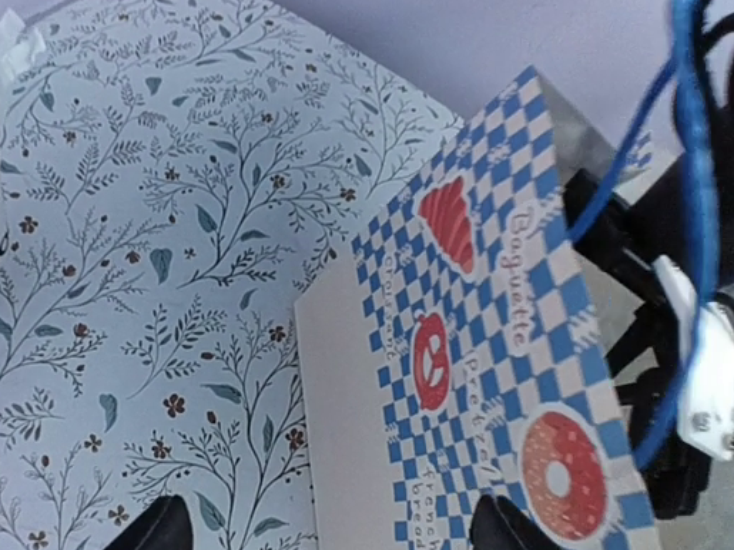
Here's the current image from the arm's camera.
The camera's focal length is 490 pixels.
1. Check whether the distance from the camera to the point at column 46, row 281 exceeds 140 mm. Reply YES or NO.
YES
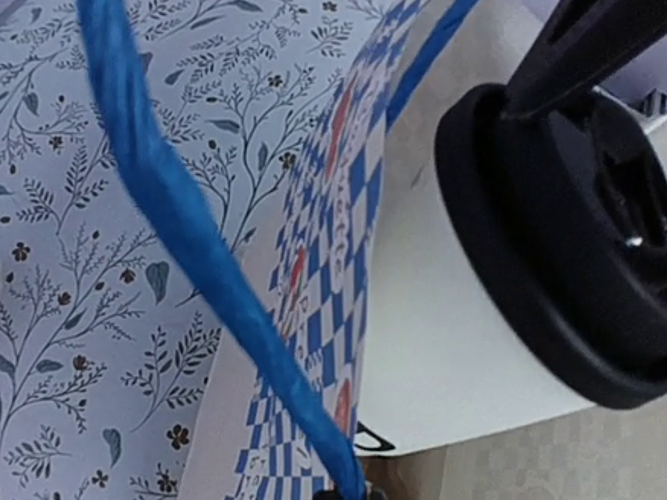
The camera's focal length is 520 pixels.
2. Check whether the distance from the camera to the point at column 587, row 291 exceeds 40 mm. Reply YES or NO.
YES
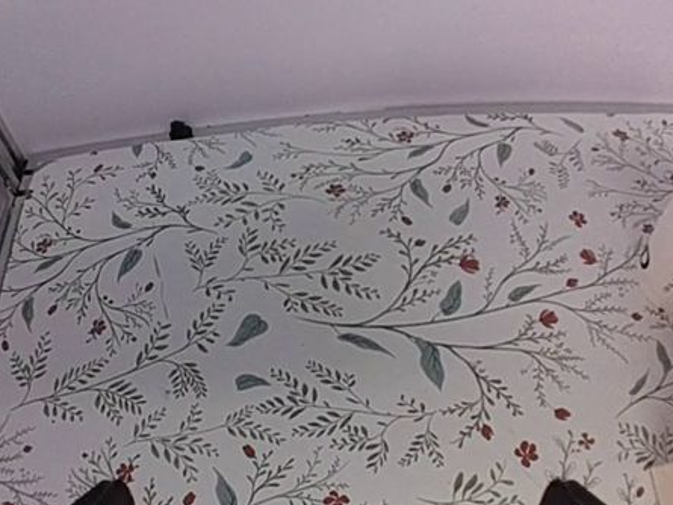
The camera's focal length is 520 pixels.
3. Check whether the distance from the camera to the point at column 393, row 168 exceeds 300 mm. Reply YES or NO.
YES
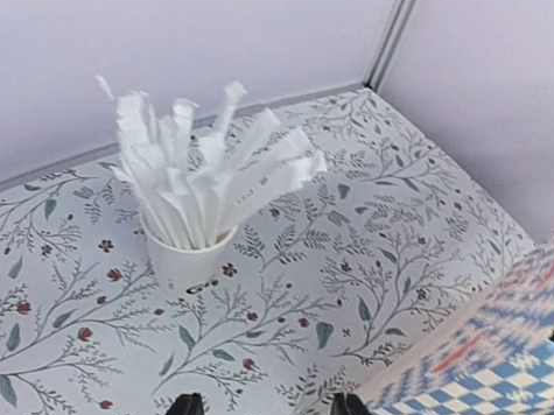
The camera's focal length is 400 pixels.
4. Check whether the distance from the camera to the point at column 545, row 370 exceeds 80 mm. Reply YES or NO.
YES
